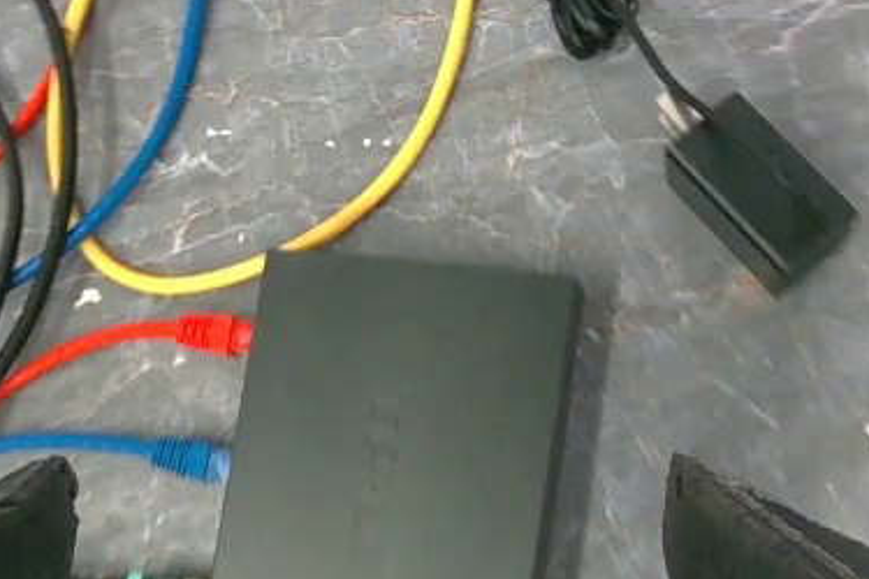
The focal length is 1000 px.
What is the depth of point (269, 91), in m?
0.36
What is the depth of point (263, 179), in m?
0.35
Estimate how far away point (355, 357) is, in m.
0.31
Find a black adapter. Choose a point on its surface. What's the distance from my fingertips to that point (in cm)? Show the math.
Where the fingertips would meet: pixel (367, 480), depth ~ 14.9 cm
Black adapter: pixel (745, 181), depth ~ 26.9 cm
Forward = object depth - fingertip depth = 26.9 - 14.9 = 12.0 cm
Right of the fingertips ~ 10.1 cm
Down from the fingertips ~ -6.7 cm
Total distance = sqrt(forward**2 + right**2 + down**2) = sqrt(12.0**2 + 10.1**2 + (-6.7)**2) = 17.1 cm
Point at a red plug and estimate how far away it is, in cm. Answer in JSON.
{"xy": [205, 332], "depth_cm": 33.5}
